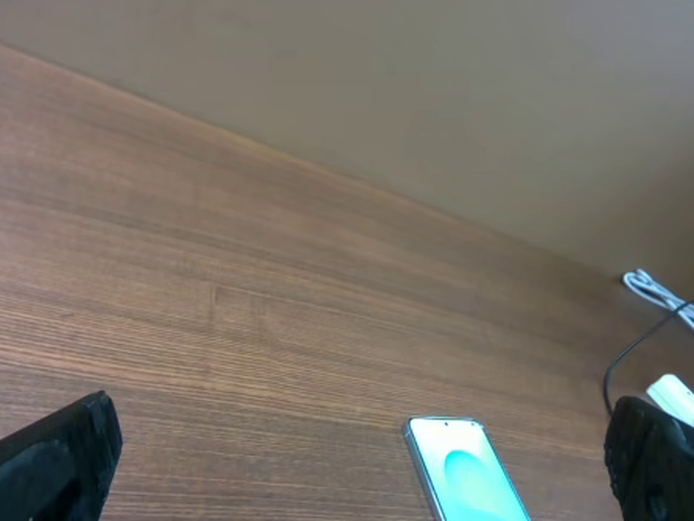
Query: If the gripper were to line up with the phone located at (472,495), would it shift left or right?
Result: Right.
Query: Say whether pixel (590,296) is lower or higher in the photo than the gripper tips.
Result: Higher.
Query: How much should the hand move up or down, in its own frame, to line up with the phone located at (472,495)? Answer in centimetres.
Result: 21.4 centimetres down.
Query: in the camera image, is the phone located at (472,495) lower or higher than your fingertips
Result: Lower.
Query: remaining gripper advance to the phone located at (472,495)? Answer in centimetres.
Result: 14.7 centimetres.
